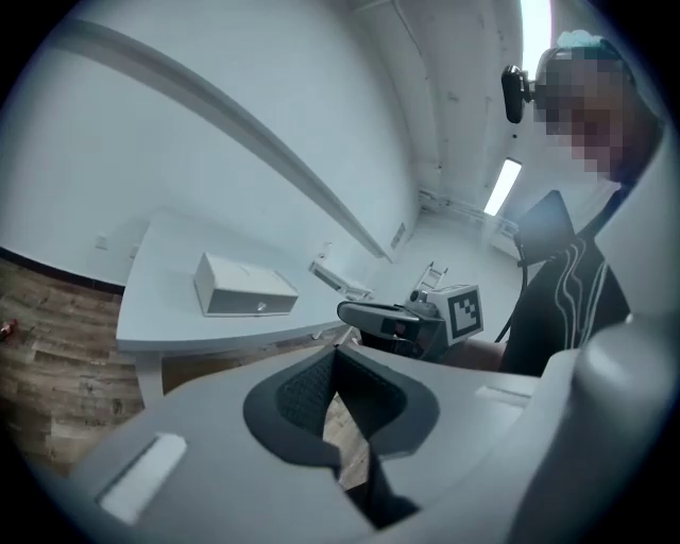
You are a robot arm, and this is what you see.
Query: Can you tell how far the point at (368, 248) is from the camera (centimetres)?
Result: Approx. 282.4 cm.
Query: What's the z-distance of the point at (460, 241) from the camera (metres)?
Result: Approx. 3.189 m.
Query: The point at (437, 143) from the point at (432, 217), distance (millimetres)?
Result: Approx. 2213 mm.
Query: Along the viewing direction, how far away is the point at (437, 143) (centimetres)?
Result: Approx. 170.0 cm.
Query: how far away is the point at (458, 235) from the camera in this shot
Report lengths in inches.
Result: Approx. 127.5 in.
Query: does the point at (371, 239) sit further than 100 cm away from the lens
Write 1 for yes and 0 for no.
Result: 1
